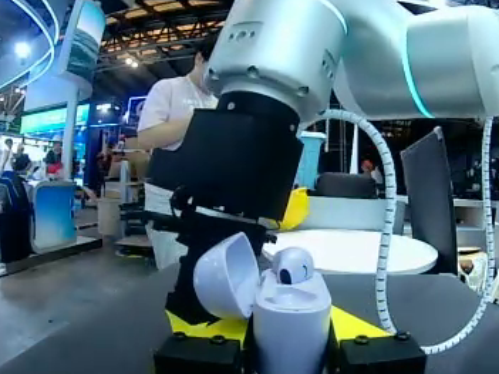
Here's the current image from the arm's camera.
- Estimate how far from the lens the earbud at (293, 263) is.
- 9.9 centimeters, roughly.
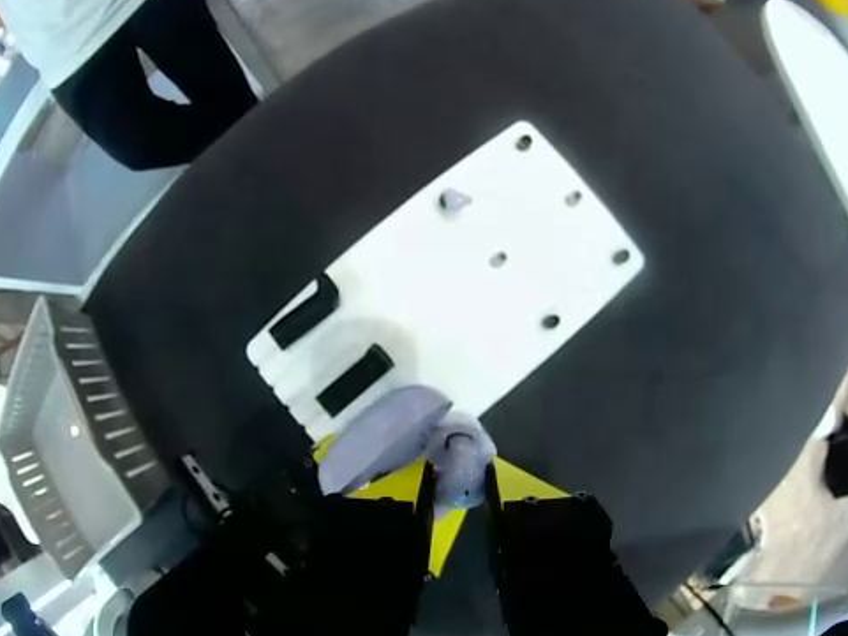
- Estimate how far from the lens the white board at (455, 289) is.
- 27.0 centimeters, roughly.
